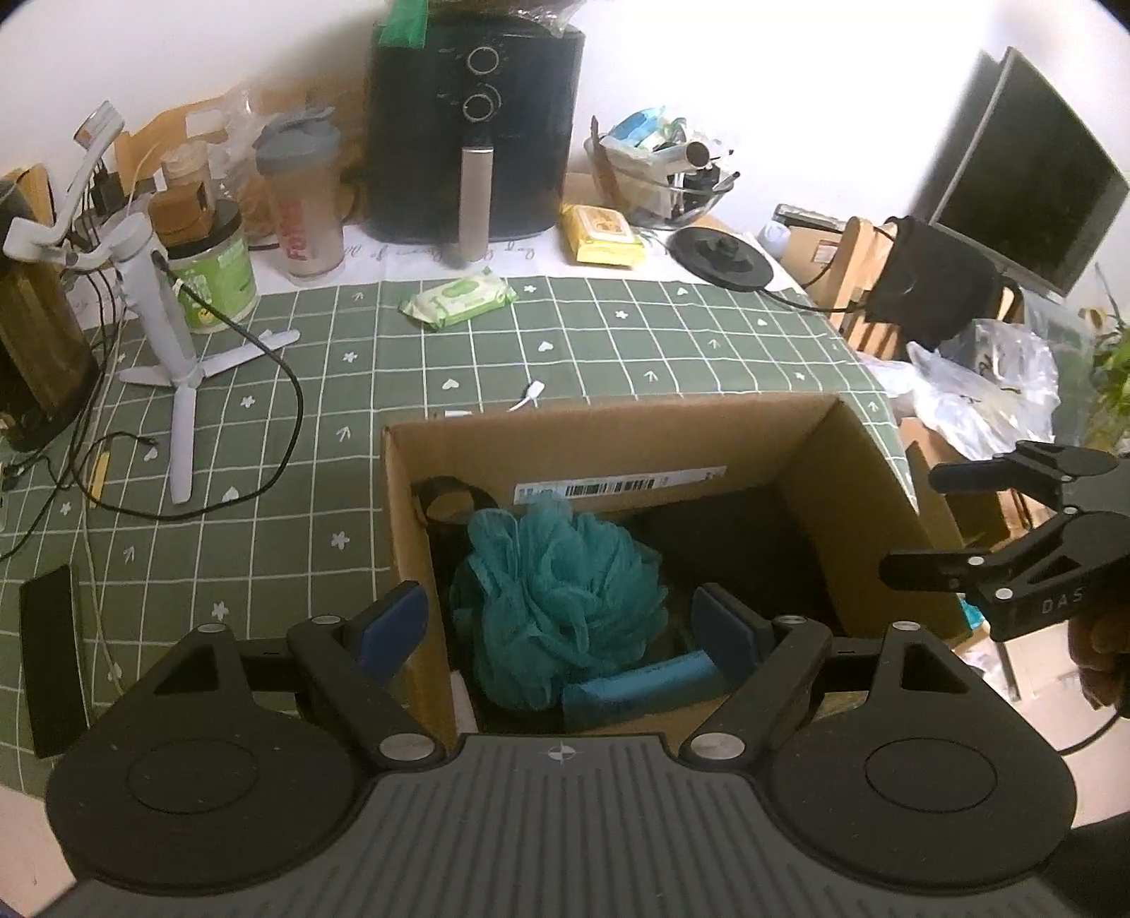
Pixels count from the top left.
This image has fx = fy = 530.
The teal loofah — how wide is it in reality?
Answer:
About 115 millimetres.
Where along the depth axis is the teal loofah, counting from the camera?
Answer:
It's about 247 millimetres away.
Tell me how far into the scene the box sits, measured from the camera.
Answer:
The depth is 262 millimetres.
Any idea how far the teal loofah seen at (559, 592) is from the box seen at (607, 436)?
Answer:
80 millimetres
